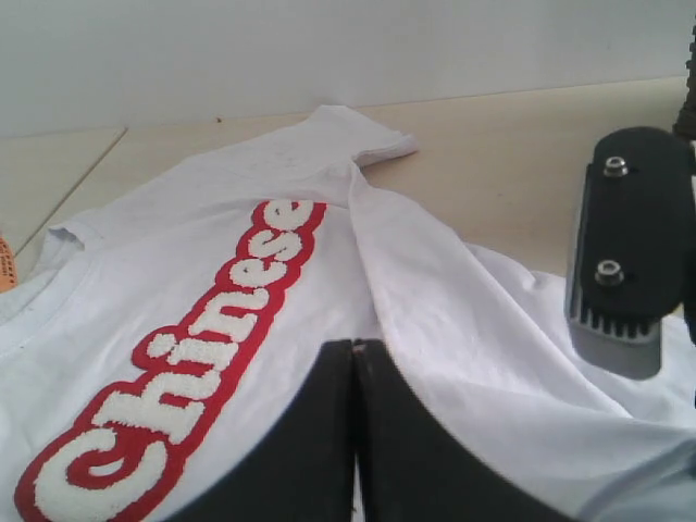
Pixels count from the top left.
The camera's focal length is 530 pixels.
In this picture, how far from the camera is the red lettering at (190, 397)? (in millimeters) 304 mm.
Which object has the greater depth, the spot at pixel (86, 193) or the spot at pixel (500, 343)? The spot at pixel (86, 193).
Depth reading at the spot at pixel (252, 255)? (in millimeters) 412 mm.
